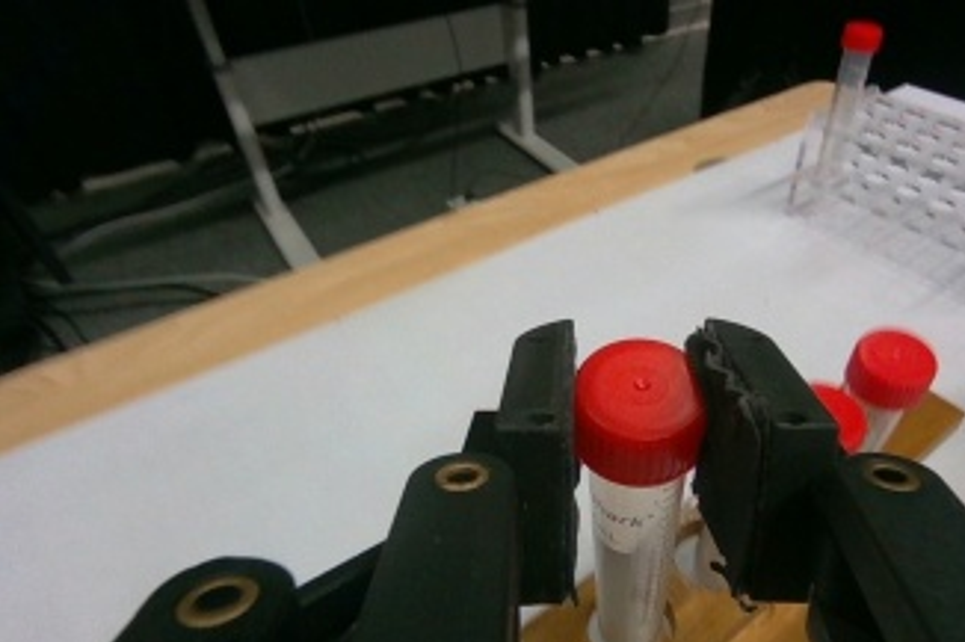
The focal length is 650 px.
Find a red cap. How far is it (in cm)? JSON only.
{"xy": [892, 365], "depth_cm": 16.5}
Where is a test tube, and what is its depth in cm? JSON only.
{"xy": [640, 406], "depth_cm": 8.5}
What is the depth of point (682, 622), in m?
0.16
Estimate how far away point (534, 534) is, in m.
0.08
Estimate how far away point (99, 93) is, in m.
1.65
